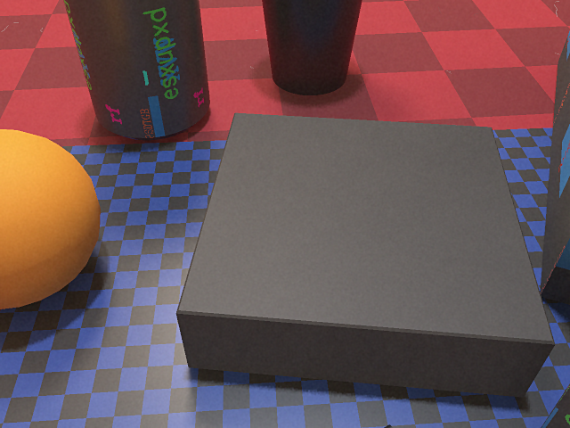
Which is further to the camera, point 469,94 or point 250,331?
point 469,94

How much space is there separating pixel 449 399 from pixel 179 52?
8.09 inches

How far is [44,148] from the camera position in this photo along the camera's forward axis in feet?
0.695

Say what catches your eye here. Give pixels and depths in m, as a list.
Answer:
- box (364, 259): 0.203 m

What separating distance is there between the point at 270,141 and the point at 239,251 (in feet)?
0.227

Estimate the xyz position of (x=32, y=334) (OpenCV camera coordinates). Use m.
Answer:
(-0.101, 0.048, 0.223)

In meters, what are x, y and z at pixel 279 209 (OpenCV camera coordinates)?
(-0.002, -0.002, 0.222)

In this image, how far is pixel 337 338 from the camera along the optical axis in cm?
18.8

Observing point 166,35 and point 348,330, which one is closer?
point 348,330

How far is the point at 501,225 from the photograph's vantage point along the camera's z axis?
21.6 cm

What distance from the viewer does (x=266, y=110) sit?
0.341 meters

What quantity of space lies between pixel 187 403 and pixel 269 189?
3.52 inches

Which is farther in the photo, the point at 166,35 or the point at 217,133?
the point at 217,133

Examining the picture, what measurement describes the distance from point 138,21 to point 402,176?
0.143 m

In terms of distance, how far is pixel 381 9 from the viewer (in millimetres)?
445

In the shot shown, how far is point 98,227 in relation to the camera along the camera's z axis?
22.8cm

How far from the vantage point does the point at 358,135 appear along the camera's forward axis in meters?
0.259

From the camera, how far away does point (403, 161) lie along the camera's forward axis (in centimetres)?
24.5
